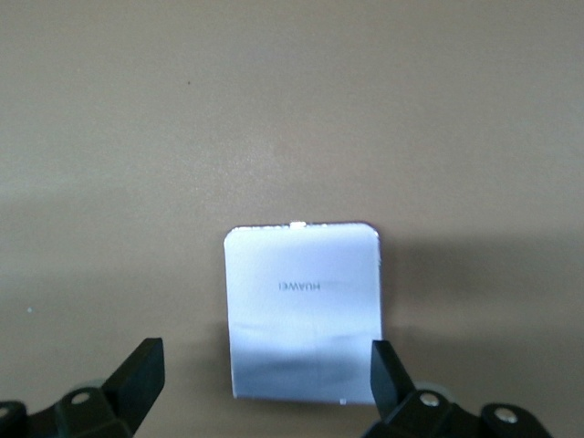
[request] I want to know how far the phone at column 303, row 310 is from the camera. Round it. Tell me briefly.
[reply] The phone at column 303, row 310 sits about 16 cm away.
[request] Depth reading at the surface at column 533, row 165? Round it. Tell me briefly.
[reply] Depth: 17 cm.
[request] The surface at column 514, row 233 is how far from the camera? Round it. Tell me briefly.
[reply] Maybe 17 cm.
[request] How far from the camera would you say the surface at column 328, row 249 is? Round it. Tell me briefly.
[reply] That's 16 cm.
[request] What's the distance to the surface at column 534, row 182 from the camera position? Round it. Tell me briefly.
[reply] The camera is 17 cm from the surface at column 534, row 182.
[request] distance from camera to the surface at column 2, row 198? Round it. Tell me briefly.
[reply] It's about 21 cm away.
